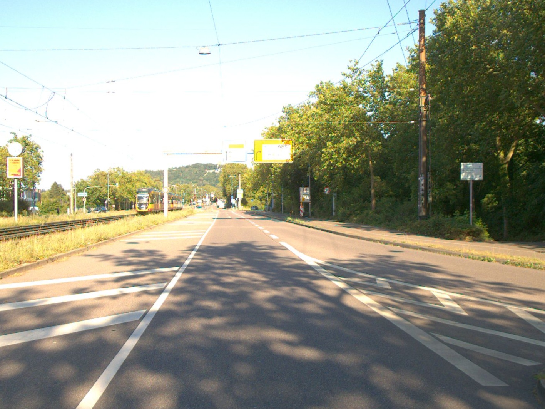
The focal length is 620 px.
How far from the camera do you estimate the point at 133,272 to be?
1388cm

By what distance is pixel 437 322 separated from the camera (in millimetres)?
8495

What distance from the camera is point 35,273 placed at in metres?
13.4

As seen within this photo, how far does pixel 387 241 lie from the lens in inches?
1053

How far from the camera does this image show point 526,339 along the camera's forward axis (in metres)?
7.53

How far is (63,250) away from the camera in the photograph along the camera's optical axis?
17.6 meters

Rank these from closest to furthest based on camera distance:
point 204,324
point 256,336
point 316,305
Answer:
point 256,336 < point 204,324 < point 316,305

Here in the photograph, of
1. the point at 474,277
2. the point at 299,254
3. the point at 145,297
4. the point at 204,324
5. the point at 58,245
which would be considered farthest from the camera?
the point at 299,254

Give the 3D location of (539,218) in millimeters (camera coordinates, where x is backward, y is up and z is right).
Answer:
(-37532, -779, 15774)

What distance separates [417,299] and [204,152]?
4832cm

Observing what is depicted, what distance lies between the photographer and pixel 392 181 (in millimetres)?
54135

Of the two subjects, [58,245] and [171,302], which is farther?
[58,245]

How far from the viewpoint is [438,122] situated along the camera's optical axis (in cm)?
4092

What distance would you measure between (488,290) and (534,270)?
200 inches

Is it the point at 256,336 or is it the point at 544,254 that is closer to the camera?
the point at 256,336

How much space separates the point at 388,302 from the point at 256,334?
3509 millimetres

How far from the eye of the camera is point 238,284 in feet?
39.5

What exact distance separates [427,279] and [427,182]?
21233 mm

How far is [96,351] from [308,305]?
160 inches

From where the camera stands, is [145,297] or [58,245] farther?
[58,245]

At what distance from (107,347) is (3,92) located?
96.2ft

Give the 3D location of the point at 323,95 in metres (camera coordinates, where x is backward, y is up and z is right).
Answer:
(-55.00, 9.13, 4.50)

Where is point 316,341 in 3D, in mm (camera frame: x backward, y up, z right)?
(-7083, -1480, 498)
